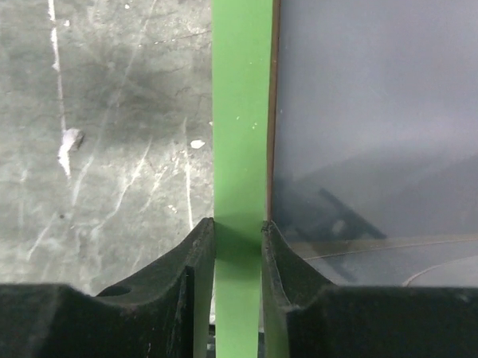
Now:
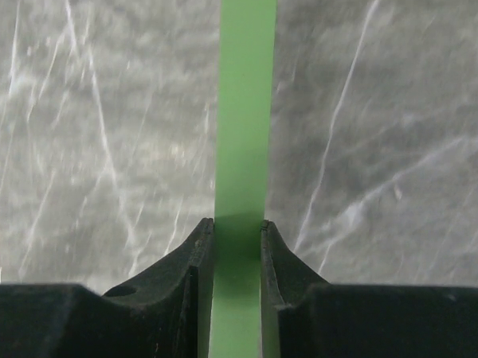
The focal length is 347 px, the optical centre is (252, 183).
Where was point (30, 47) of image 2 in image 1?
out of view
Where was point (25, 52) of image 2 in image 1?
out of view
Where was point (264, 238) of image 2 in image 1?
on the gripper
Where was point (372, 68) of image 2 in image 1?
out of view
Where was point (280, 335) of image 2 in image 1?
on the gripper
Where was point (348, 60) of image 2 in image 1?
out of view
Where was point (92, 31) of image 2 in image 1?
out of view
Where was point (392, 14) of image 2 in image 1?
out of view
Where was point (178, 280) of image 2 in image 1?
on the gripper
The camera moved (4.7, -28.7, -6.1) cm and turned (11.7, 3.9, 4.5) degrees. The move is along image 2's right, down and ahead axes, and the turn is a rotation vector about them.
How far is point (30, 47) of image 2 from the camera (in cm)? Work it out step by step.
In image 1: out of view, so can't triangulate
Estimated depth ~ 20.6 cm
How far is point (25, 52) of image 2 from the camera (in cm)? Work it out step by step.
In image 1: out of view, so can't triangulate
Estimated depth ~ 20.6 cm
